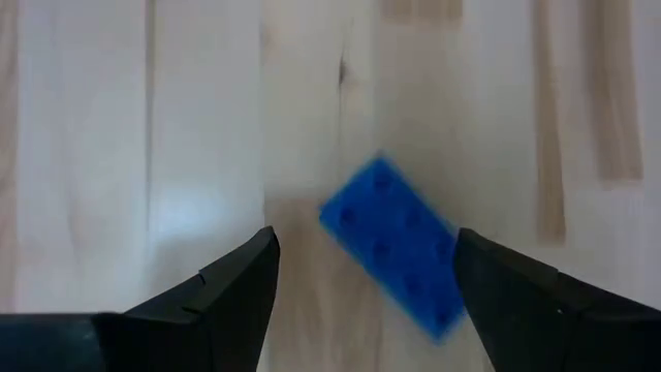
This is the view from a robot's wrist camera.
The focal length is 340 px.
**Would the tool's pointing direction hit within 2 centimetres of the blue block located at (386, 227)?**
yes

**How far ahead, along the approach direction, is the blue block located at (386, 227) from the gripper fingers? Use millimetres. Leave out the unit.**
8

